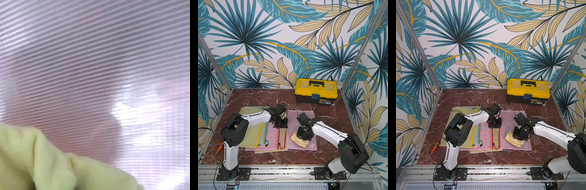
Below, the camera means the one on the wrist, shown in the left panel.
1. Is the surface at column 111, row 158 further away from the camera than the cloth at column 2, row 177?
yes
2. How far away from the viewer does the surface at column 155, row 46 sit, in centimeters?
10.3cm
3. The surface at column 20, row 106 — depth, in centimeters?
11.1cm
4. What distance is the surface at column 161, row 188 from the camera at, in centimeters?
14.8cm
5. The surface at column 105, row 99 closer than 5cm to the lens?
no
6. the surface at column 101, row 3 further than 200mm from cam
no
